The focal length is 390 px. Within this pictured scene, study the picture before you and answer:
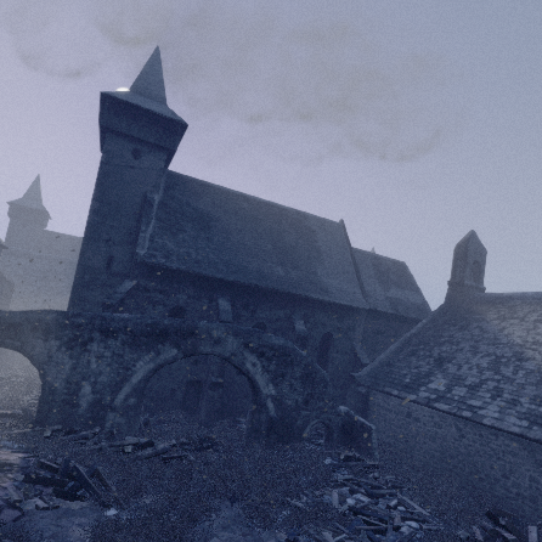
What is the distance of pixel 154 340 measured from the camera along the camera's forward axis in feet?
49.0

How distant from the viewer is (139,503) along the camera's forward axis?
386 inches

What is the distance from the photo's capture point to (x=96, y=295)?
20323mm

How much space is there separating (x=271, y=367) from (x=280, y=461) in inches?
152

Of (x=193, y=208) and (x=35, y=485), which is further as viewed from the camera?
(x=193, y=208)

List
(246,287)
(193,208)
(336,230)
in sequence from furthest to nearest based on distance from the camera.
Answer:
(336,230), (193,208), (246,287)

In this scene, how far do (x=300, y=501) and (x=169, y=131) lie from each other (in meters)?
19.4

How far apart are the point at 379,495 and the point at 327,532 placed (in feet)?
12.9

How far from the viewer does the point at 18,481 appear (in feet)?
33.5

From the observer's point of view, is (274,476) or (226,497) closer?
(226,497)

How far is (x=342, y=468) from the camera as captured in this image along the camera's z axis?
14469 millimetres

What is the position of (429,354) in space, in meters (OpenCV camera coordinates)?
(8.37, 4.41, 19.59)

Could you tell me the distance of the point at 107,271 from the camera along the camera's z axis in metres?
20.6

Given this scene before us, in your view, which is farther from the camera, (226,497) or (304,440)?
(304,440)

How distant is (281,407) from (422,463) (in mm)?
6436

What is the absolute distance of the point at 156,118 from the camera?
2219 cm

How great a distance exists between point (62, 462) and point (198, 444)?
194 inches

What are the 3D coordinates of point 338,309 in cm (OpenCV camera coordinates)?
(409, 234, 2284)

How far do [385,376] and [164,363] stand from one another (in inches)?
455

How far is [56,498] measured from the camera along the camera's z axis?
31.8 feet

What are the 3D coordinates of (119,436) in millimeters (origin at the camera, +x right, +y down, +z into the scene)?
(-5456, 6081, 14281)

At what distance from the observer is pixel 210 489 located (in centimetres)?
1080

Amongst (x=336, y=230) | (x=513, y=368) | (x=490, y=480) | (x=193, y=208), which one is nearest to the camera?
(x=490, y=480)
